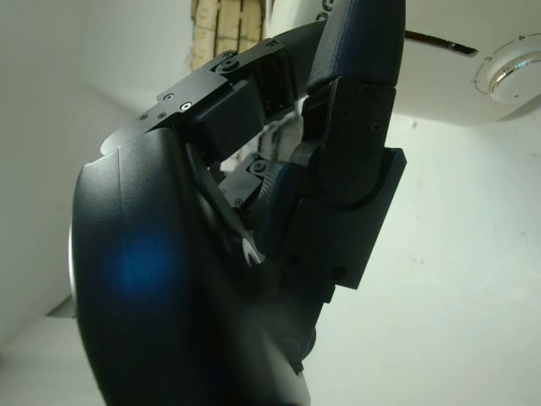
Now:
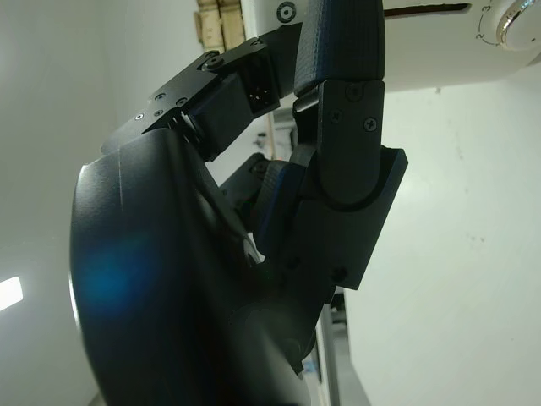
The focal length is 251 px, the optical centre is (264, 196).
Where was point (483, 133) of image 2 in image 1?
[445, 171]
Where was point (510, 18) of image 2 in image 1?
[505, 72]
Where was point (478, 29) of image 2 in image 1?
[475, 75]
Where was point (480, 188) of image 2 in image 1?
[431, 217]
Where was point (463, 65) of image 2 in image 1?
[452, 105]
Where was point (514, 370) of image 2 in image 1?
[428, 381]
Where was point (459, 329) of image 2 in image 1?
[385, 339]
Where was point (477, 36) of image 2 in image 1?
[472, 81]
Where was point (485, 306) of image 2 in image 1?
[412, 321]
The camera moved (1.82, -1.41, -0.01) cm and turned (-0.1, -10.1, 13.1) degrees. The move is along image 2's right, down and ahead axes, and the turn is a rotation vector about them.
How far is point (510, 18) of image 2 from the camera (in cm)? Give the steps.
In image 1: (505, 72)
Lens distortion: too large to triangulate
Estimated depth ≈ 9.5 cm
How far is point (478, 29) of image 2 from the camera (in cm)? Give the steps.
In image 1: (475, 75)
Lens distortion: too large to triangulate
Estimated depth ≈ 10.8 cm
